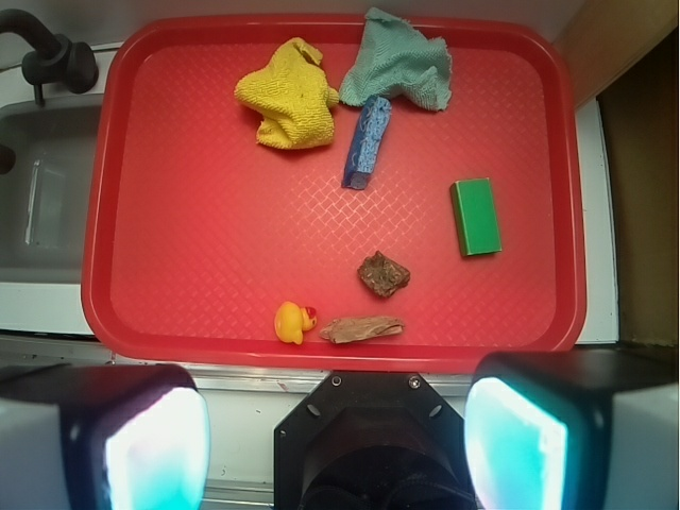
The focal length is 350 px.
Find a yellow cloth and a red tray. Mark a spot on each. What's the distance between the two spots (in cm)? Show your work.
Yellow cloth: pixel (289, 92), depth ≈ 27.0 cm
Red tray: pixel (213, 266), depth ≈ 28.7 cm
Offset across the image ≈ 15.0 cm
Depth offset = 28.7 − 27.0 = 1.7 cm
Total distance = √(offset across the image² + depth offset²) = √(15.0² + 1.7²) = 15.1 cm
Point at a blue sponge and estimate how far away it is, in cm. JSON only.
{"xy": [366, 141], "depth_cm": 27.2}
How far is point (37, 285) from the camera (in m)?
0.298
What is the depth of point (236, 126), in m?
0.298
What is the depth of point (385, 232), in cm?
28.8
